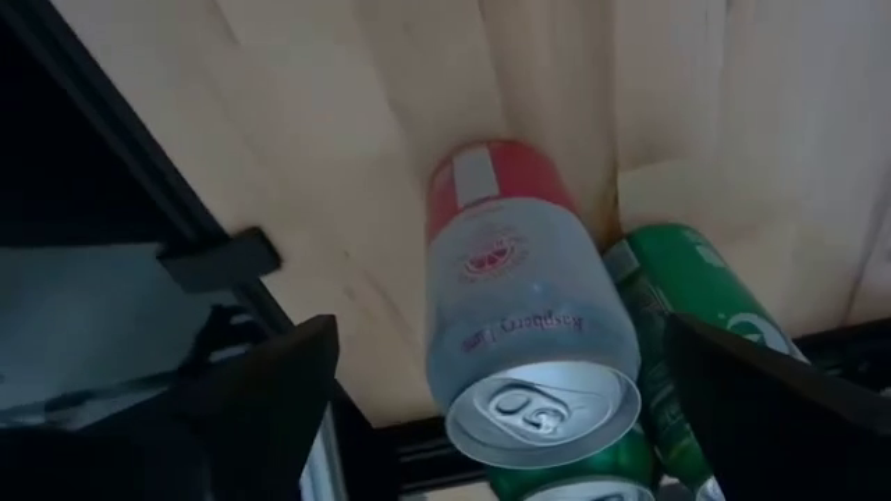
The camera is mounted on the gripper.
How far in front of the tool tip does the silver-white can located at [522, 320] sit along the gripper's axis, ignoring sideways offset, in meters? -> 0.008 m
